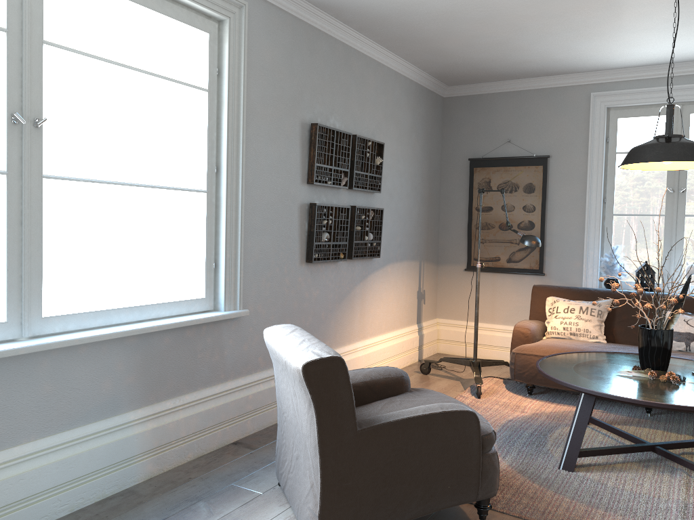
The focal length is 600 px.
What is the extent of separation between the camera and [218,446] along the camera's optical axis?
342cm

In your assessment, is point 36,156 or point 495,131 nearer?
point 36,156

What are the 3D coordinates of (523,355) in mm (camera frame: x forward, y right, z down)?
(4563, 1340, 758)

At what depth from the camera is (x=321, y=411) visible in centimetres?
225

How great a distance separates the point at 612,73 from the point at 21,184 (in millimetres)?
4872

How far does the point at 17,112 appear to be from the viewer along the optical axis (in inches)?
95.2

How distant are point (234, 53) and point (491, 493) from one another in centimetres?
265

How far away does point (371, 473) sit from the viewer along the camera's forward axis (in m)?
2.32

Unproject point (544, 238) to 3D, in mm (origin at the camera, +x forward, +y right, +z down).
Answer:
(5698, 1873, -165)

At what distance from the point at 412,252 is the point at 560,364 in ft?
7.56

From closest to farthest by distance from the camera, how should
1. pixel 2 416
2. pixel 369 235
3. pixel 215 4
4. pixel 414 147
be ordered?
pixel 2 416, pixel 215 4, pixel 369 235, pixel 414 147

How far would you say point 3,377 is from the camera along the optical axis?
238 cm

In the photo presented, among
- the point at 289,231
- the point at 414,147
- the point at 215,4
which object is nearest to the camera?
the point at 215,4

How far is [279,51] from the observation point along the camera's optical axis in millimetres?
3809

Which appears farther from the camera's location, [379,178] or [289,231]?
[379,178]

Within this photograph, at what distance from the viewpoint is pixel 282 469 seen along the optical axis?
2805 millimetres

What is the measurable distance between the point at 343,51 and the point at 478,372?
269 centimetres

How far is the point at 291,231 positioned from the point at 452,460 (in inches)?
79.7

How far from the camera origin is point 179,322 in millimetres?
3087

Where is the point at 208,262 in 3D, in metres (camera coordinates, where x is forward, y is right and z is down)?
(3.40, -0.78, 0.04)

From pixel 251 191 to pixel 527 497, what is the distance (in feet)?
7.36

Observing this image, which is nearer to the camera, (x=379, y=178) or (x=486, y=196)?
(x=379, y=178)

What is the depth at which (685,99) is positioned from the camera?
5.10 m
